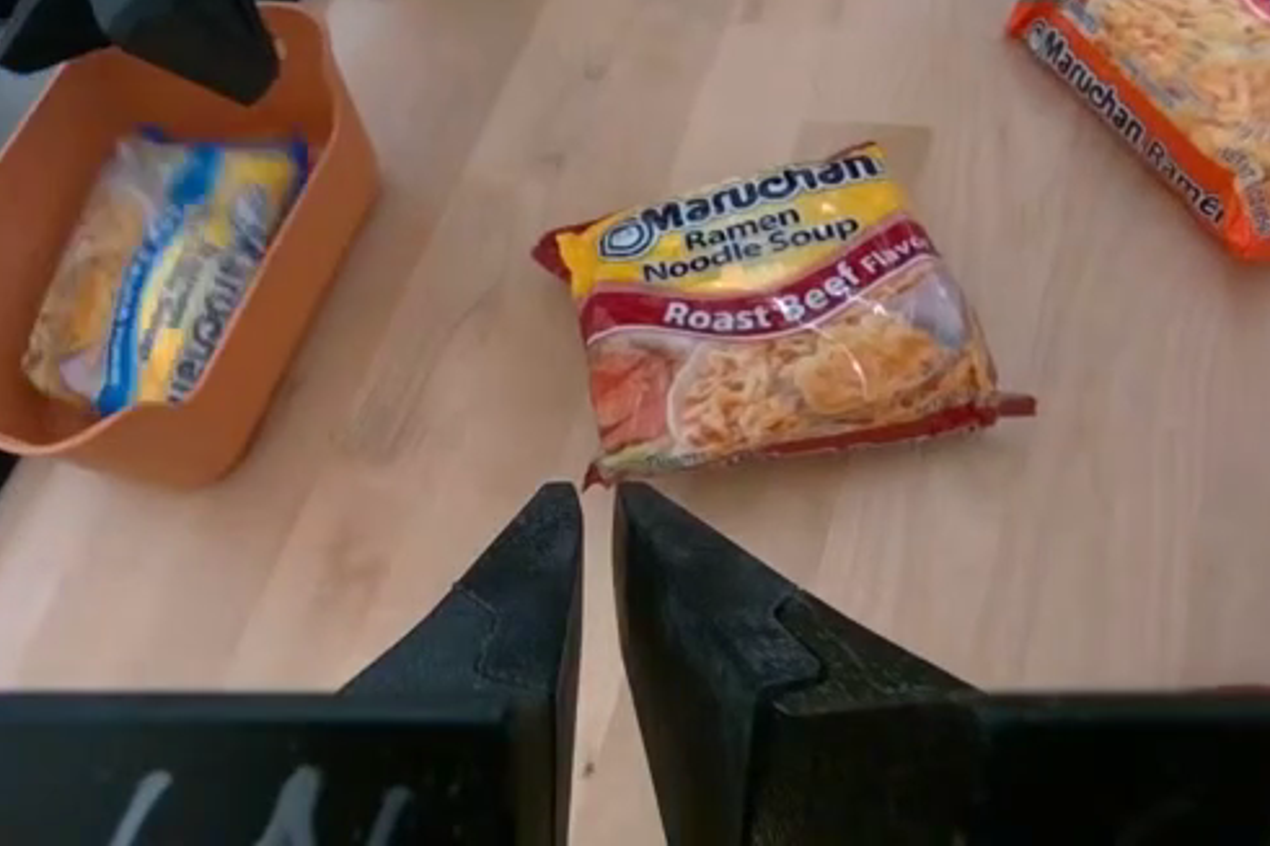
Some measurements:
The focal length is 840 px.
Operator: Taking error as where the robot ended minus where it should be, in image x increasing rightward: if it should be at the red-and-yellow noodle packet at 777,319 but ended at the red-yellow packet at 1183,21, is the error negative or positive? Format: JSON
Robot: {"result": "positive"}
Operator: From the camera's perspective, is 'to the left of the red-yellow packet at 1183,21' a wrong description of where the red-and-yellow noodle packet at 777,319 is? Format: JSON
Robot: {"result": "no"}
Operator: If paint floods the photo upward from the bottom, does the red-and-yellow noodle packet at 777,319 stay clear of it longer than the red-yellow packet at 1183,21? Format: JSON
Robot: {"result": "no"}
